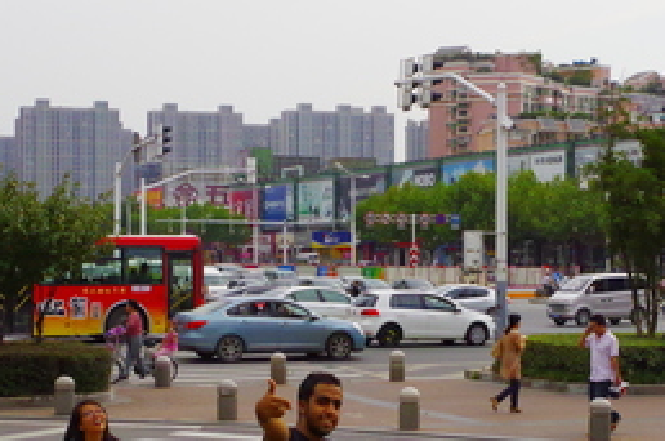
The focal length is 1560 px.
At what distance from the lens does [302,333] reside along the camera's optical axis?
121 ft

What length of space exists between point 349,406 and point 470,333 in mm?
16573

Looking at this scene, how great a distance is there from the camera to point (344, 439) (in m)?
21.9

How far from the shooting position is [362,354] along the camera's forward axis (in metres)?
39.4

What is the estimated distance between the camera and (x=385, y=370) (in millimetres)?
34805

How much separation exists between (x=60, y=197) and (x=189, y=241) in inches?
478

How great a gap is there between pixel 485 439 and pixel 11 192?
11.9 metres

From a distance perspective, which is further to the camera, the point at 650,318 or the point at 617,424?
the point at 650,318

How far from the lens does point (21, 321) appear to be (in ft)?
117

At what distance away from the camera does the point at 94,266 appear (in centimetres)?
4132

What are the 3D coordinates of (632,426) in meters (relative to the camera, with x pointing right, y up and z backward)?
(4.56, -3.13, -23.40)

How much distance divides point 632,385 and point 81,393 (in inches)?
398

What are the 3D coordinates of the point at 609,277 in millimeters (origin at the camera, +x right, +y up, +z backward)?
(8912, -1822, -49818)

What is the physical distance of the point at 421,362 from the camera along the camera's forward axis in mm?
37267

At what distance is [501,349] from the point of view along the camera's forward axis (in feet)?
85.4

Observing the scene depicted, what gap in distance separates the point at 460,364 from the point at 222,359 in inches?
221

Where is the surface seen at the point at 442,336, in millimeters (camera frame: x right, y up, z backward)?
(2992, -3168, -42406)

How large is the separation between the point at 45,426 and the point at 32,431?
0.54 metres

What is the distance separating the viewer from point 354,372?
34116 mm
